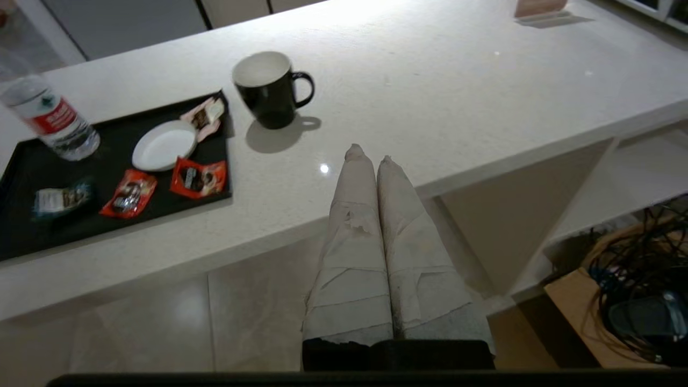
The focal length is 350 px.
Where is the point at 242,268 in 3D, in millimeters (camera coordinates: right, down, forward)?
(-399, 284, 1334)

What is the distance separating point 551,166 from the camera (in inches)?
27.43

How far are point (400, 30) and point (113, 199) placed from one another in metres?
0.603

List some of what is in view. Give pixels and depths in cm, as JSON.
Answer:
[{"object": "black mug", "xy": [270, 88], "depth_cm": 48.3}, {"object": "dark teal sachet", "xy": [56, 199], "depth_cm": 48.5}, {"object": "black tray", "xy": [33, 166], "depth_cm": 55.2}]

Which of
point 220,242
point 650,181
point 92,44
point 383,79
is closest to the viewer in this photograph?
point 220,242

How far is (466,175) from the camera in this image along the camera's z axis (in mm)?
490

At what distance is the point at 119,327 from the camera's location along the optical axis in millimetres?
1238

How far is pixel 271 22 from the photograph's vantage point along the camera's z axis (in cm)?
78.5

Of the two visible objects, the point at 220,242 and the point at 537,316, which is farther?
the point at 537,316

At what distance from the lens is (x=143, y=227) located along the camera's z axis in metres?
0.466

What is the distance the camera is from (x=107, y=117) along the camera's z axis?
24.48 inches

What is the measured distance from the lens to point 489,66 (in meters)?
0.612

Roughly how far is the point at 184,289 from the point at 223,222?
39.55 inches

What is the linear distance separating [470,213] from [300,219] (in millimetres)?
809

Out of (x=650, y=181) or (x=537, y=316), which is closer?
(x=650, y=181)

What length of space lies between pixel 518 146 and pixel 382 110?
0.698 feet

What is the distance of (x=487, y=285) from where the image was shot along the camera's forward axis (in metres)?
1.200

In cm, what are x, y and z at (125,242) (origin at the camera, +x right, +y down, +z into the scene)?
(-29.1, 6.3, 45.3)
